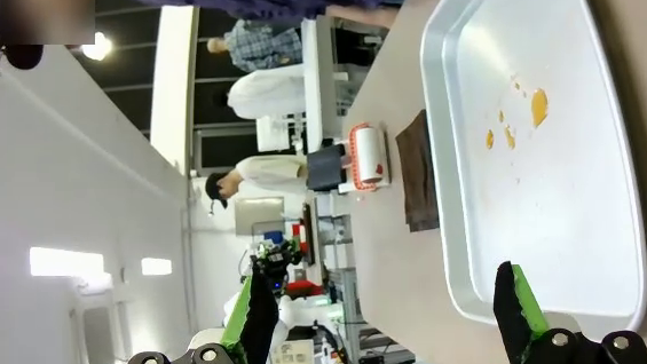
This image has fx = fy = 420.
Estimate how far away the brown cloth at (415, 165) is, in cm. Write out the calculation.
True size: about 16.8 cm
Opposite edges: (411, 124), (423, 229)
Size in pixels = sqrt((423 - 411)^2 + (229 - 124)^2) = 106 px
Distance = focal length * true size / size in pixels = 420 * 16.8 / 106 = 66.6 cm
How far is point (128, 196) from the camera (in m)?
3.624
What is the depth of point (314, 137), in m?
2.235
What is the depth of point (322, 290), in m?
2.703
